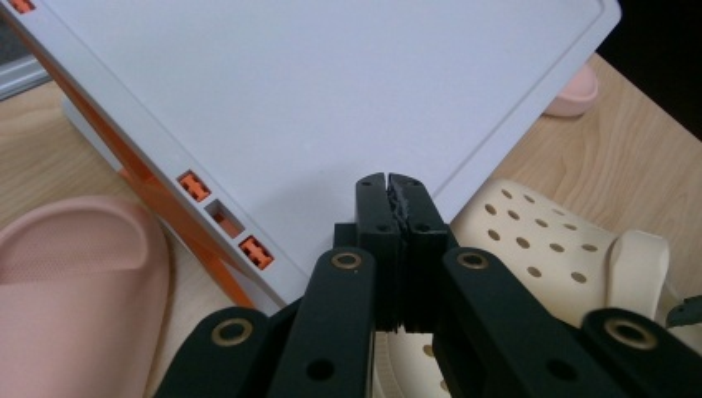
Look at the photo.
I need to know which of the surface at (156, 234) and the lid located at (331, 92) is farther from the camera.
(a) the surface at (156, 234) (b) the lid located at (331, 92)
(a) the surface at (156, 234)
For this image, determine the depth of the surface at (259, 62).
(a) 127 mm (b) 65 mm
(a) 127 mm
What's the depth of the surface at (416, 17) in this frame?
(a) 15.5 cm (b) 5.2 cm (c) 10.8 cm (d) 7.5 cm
(a) 15.5 cm
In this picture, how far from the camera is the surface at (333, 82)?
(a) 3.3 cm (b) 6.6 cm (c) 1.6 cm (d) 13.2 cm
(d) 13.2 cm
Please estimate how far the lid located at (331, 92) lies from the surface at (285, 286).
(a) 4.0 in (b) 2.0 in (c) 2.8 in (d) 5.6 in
(c) 2.8 in
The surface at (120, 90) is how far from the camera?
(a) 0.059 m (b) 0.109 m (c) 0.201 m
(b) 0.109 m
